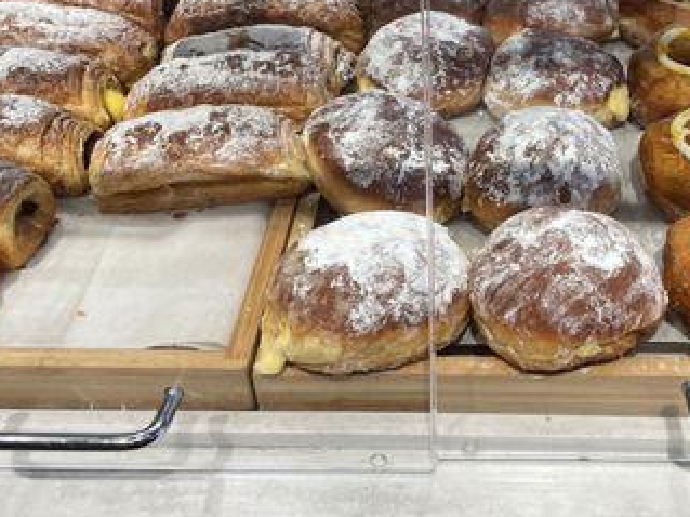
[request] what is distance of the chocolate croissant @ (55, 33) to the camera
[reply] Roughly 860 mm
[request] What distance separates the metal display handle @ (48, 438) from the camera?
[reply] Roughly 614 mm
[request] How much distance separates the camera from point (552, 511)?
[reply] Roughly 658 mm
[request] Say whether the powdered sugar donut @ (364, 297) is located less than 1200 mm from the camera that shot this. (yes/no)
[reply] Yes
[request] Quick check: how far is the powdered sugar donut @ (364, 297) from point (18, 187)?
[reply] Roughly 209 mm
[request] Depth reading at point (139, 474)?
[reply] Roughly 669 mm
